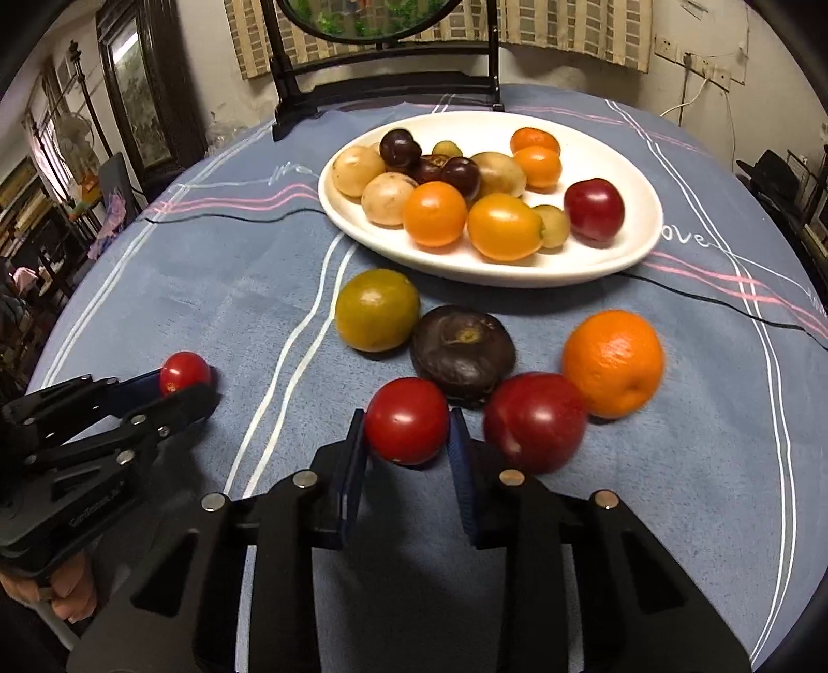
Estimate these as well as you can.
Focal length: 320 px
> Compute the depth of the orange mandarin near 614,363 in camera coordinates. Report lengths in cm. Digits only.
10
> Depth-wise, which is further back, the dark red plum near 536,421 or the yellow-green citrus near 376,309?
yellow-green citrus
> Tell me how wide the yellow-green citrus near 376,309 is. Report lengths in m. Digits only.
0.04
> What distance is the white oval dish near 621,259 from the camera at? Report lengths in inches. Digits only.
5
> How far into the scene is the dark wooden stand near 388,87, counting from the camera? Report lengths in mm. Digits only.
383
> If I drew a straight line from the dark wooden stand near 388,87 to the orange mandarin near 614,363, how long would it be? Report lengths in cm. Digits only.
50
